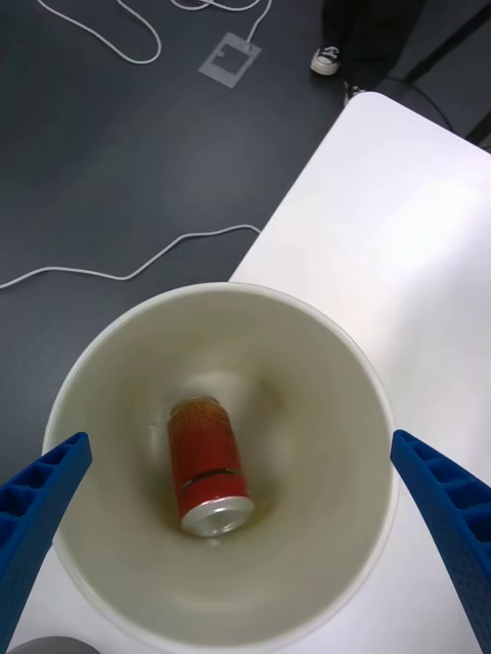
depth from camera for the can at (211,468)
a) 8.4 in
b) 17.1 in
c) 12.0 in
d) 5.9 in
c)
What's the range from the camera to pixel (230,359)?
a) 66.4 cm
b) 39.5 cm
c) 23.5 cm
b)
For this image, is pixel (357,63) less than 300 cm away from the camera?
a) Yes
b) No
a)
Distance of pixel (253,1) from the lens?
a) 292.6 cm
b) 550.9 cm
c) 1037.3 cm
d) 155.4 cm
d)
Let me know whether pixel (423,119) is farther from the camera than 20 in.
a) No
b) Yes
b)
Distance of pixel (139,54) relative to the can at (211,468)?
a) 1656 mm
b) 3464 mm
a)
